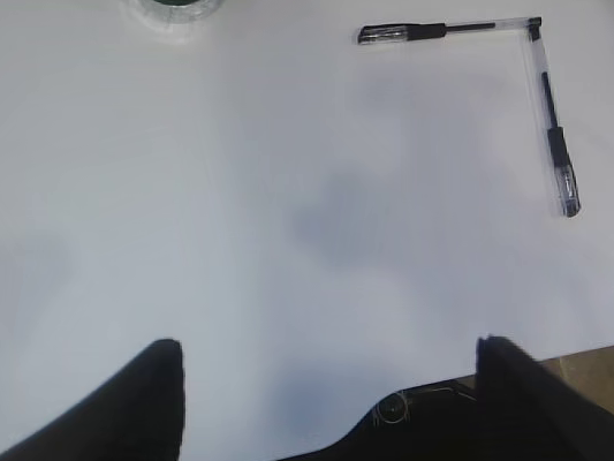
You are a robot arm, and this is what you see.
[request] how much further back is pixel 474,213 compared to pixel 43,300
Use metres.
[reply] Roughly 0.060 metres farther from the camera.
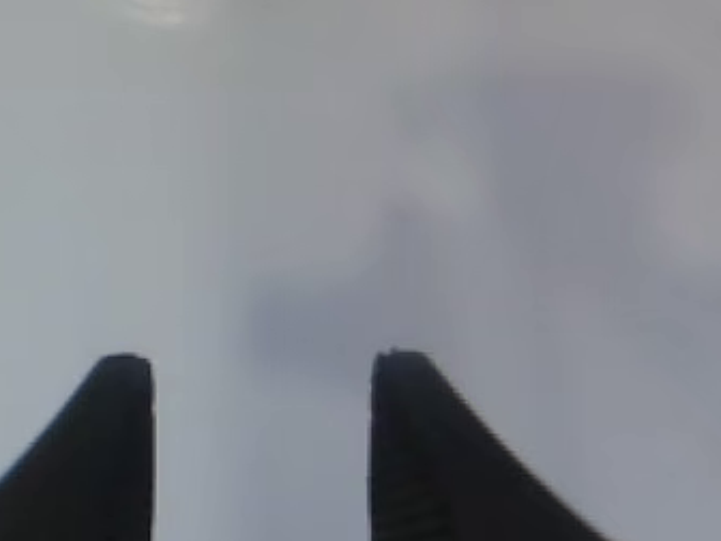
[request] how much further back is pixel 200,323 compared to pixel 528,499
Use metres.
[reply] Roughly 0.266 metres farther from the camera.
